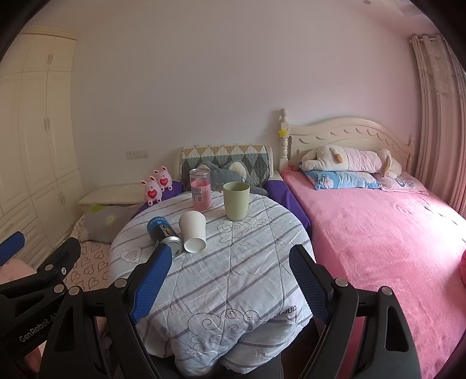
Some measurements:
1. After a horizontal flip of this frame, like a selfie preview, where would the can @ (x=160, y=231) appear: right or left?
right
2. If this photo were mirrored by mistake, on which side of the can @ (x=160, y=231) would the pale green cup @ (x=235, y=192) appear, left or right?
left
